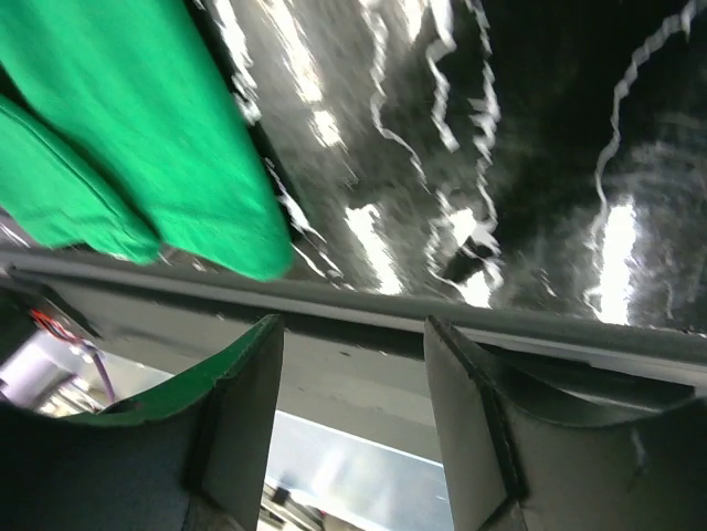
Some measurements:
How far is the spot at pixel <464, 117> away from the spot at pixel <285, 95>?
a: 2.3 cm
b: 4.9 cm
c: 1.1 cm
b

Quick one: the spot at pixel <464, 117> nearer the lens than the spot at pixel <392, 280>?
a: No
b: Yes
b

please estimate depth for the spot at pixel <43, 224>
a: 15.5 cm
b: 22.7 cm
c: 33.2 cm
b

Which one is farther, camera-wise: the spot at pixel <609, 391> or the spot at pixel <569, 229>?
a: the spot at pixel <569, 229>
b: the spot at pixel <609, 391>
b

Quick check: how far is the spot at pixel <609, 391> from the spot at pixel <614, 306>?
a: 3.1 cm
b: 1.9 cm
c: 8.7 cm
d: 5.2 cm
d

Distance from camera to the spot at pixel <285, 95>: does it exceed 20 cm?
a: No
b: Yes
a

